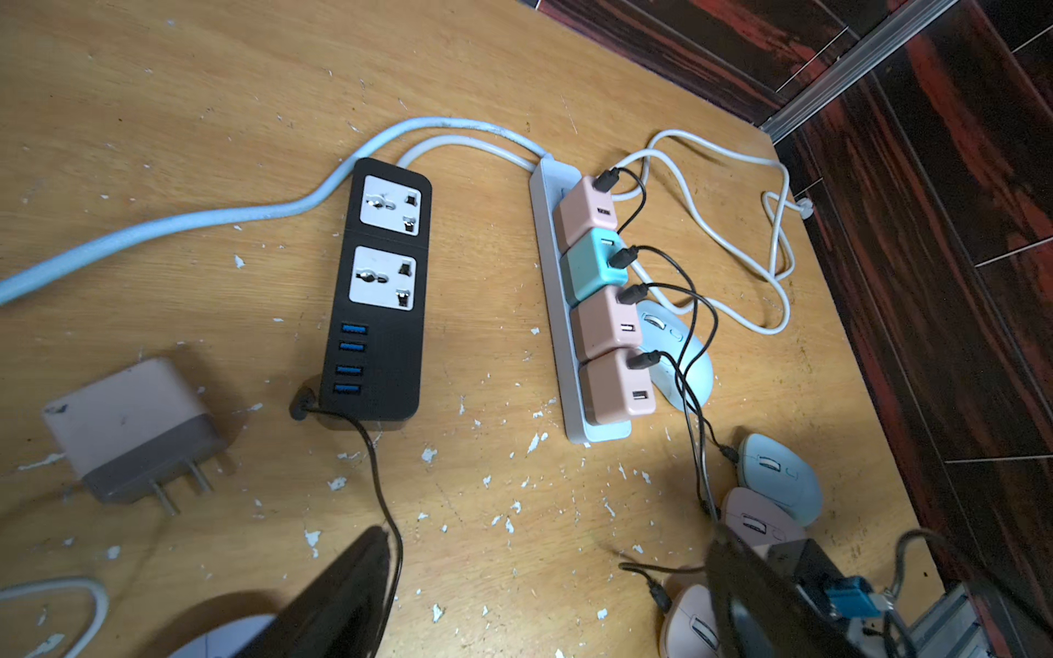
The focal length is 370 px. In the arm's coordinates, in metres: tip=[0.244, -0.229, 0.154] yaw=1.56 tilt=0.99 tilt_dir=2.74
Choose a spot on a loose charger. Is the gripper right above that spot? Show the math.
Loose charger: pixel (130, 427)
Going straight down, the gripper lands at: (411, 523)
Offset right in the image ≈ -0.123 m
Offset up in the image ≈ 0.037 m
Image right, in the arm's axes = (cos(yaw), sin(yaw)) = (cos(1.56), sin(1.56)) = (0.011, 1.000)
Image up, in the arm's axes = (-sin(yaw), cos(yaw)) = (-1.000, 0.011)
Move = offset right × image right + offset up × image up = -0.123 × (0.011, 1.000) + 0.037 × (-1.000, 0.011) = (-0.038, -0.123) m
Goal = tip + move = (0.244, -0.229) + (-0.038, -0.123) = (0.206, -0.352) m
Length of the move = √((-0.038)² + (-0.123)²) = 0.129 m
Lined up (within 0.02 m)? 0.129 ≥ 0.02, so no
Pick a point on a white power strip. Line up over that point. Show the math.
White power strip: pixel (556, 295)
Going straight down, the gripper lands at: (411, 523)
Offset right in the image ≈ 0.084 m
Offset up in the image ≈ 0.148 m
Image right, in the arm's axes = (cos(yaw), sin(yaw)) = (cos(1.56), sin(1.56)) = (0.011, 1.000)
Image up, in the arm's axes = (-sin(yaw), cos(yaw)) = (-1.000, 0.011)
Move = offset right × image right + offset up × image up = 0.084 × (0.011, 1.000) + 0.148 × (-1.000, 0.011) = (-0.147, 0.086) m
Goal = tip + move = (0.244, -0.229) + (-0.147, 0.086) = (0.097, -0.143) m
Length of the move = √((-0.147)² + 0.086²) = 0.170 m
Lined up to begin with (within 0.02 m)? 0.170 ≥ 0.02, so no
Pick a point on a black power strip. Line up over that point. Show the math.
Black power strip: pixel (381, 285)
Going straight down, the gripper lands at: (411, 523)
Offset right in the image ≈ -0.040 m
Offset up in the image ≈ 0.119 m
Image right, in the arm's axes = (cos(yaw), sin(yaw)) = (cos(1.56), sin(1.56)) = (0.011, 1.000)
Image up, in the arm's axes = (-sin(yaw), cos(yaw)) = (-1.000, 0.011)
Move = offset right × image right + offset up × image up = -0.040 × (0.011, 1.000) + 0.119 × (-1.000, 0.011) = (-0.119, -0.039) m
Goal = tip + move = (0.244, -0.229) + (-0.119, -0.039) = (0.125, -0.268) m
Length of the move = √((-0.119)² + (-0.039)²) = 0.125 m
Lined up to begin with (within 0.02 m)? 0.125 ≥ 0.02, so no
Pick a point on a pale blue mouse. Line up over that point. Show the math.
Pale blue mouse: pixel (781, 472)
Going straight down, the gripper lands at: (411, 523)
Offset right in the image ≈ 0.316 m
Offset up in the image ≈ 0.033 m
Image right, in the arm's axes = (cos(yaw), sin(yaw)) = (cos(1.56), sin(1.56)) = (0.011, 1.000)
Image up, in the arm's axes = (-sin(yaw), cos(yaw)) = (-1.000, 0.011)
Move = offset right × image right + offset up × image up = 0.316 × (0.011, 1.000) + 0.033 × (-1.000, 0.011) = (-0.030, 0.316) m
Goal = tip + move = (0.244, -0.229) + (-0.030, 0.316) = (0.214, 0.087) m
Length of the move = √((-0.030)² + 0.316²) = 0.317 m
Lined up to begin with (within 0.02 m)? 0.317 ≥ 0.02, so no
